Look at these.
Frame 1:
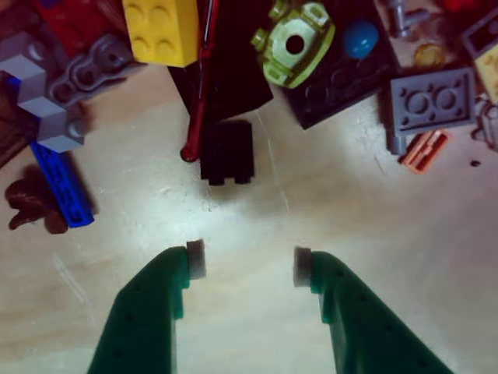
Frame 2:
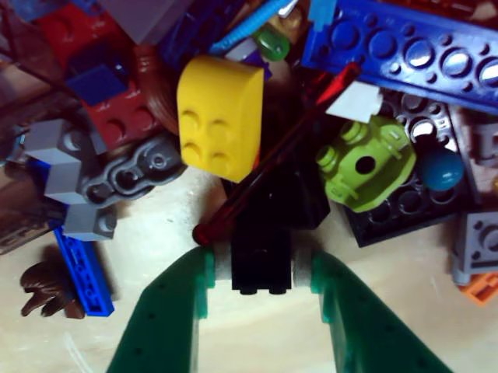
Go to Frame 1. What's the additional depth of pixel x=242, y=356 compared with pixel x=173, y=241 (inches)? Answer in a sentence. The difference in camera distance, pixel x=242, y=356 minus pixel x=173, y=241, is 0.9 inches.
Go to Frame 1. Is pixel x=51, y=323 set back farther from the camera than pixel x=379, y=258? yes
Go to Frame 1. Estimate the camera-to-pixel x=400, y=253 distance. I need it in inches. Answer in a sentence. From the lens, pixel x=400, y=253 is about 5.0 inches away.
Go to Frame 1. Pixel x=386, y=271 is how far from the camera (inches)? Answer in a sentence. In camera coordinates, pixel x=386, y=271 has a depth of 5.2 inches.
